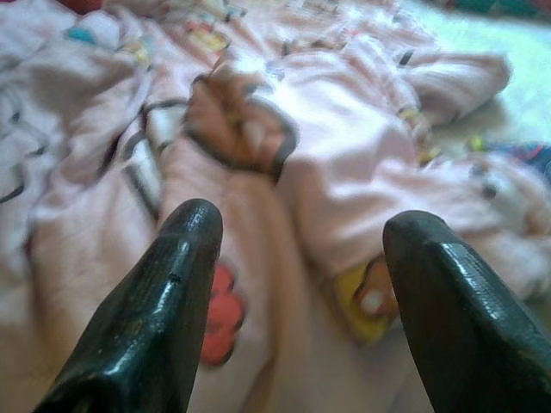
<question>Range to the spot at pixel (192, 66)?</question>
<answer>38.5 cm.</answer>
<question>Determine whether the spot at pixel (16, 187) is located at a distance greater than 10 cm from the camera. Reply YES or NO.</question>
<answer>YES.</answer>
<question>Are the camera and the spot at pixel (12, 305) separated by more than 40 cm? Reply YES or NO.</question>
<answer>NO.</answer>
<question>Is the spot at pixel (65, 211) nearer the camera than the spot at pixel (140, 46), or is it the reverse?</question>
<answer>The spot at pixel (65, 211).</answer>
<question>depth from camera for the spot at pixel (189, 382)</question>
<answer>7.1 cm.</answer>
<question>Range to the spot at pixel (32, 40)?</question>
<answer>27.5 cm.</answer>
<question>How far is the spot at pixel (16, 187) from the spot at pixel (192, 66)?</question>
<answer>23.5 cm.</answer>
